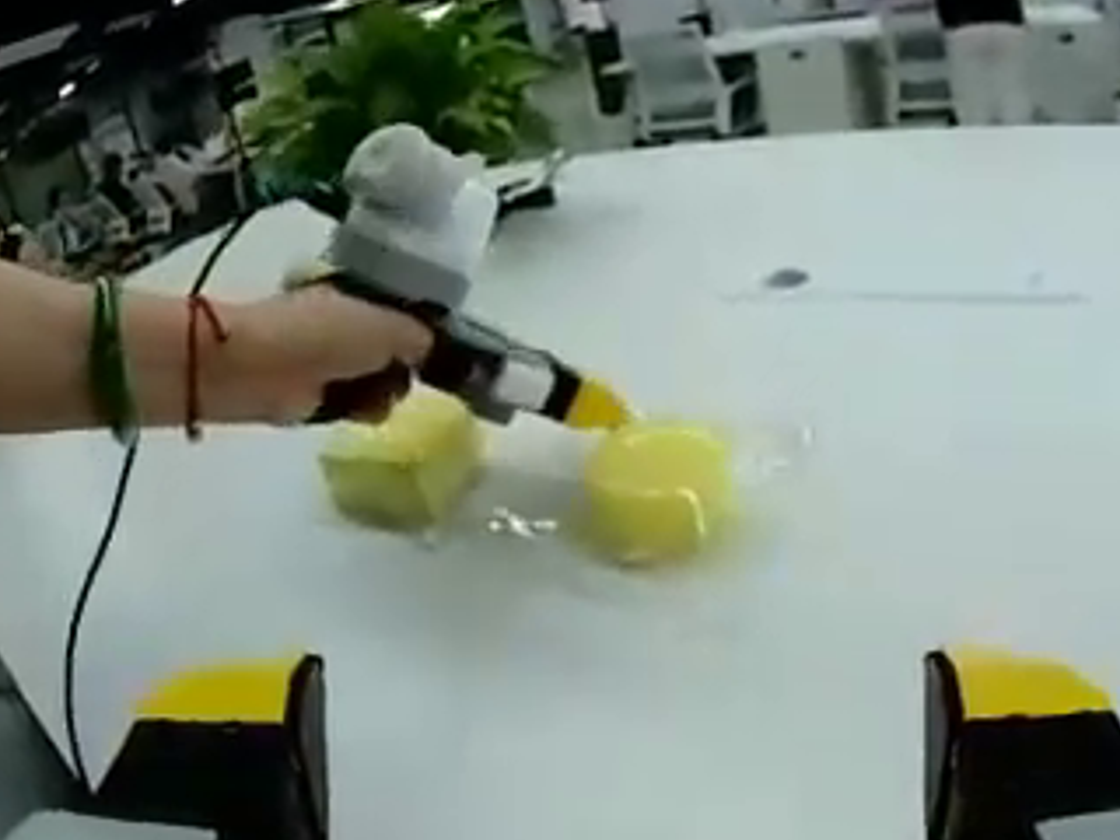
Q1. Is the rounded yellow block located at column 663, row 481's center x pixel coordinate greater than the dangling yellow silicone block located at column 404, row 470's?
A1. yes

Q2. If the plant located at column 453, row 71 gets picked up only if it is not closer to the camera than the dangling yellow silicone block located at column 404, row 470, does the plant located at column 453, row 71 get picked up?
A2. yes

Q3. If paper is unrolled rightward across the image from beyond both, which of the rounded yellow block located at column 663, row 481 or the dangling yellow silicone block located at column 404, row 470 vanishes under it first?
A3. the dangling yellow silicone block

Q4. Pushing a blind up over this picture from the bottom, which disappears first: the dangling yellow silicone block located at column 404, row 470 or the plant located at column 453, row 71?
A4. the dangling yellow silicone block

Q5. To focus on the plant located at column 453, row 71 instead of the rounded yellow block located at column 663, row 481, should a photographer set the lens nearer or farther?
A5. farther

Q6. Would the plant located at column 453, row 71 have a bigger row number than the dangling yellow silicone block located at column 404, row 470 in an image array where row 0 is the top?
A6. no

